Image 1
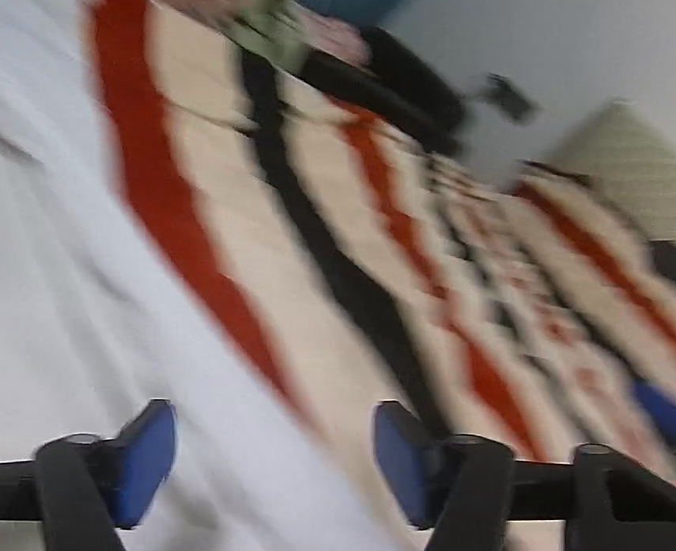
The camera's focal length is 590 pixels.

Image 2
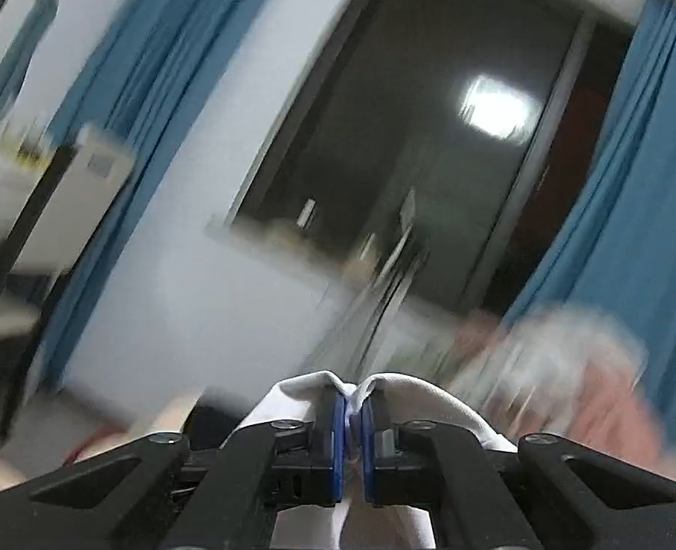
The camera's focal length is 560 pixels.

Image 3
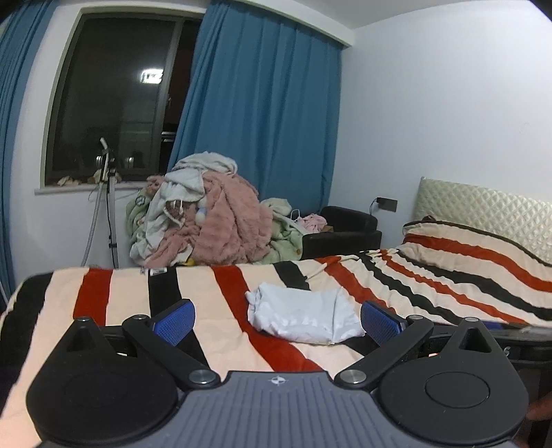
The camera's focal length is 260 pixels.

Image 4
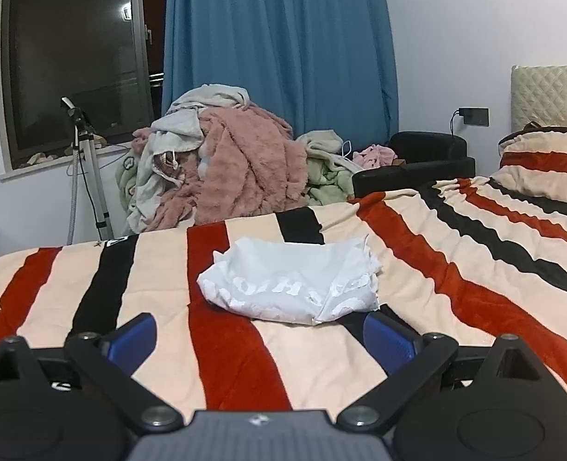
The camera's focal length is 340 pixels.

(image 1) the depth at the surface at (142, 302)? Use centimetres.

28.9 centimetres.

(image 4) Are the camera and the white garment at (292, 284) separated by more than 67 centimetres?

No.

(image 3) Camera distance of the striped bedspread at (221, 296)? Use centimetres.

69.3 centimetres.

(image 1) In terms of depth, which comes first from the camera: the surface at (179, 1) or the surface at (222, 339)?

The surface at (222, 339).

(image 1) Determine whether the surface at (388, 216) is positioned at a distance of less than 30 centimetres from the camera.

No.

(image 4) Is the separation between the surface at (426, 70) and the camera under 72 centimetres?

No.

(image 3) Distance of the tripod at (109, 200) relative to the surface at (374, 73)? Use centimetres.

219.1 centimetres.

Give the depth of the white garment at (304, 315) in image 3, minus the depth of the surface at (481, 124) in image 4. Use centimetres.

-81.6 centimetres.

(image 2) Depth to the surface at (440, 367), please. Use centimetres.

156.1 centimetres.

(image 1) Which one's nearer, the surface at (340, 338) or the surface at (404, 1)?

The surface at (340, 338).

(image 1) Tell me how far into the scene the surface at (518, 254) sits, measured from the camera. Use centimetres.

116.9 centimetres.

